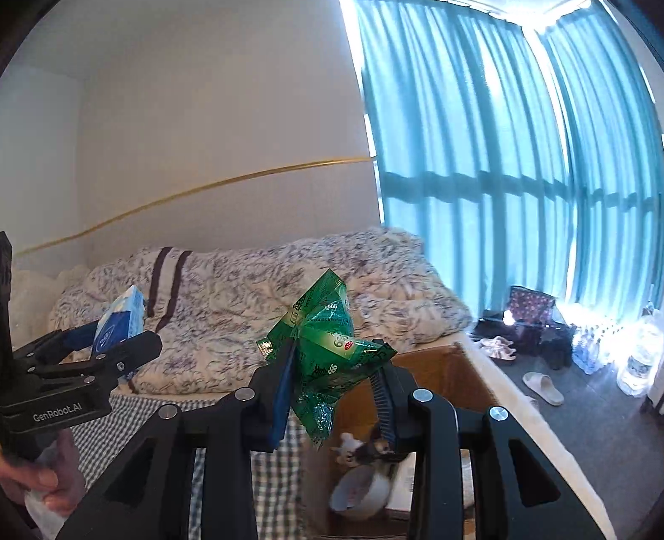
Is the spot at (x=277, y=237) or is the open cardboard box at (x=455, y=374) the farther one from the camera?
It would be the spot at (x=277, y=237).
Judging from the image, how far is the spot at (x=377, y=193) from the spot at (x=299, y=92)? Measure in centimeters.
Roughly 68.0 cm.
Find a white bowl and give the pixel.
(x=358, y=492)
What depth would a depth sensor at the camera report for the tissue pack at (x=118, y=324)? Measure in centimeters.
Approximately 13.4 cm.
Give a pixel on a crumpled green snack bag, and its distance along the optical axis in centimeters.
(x=329, y=345), 10.1 cm
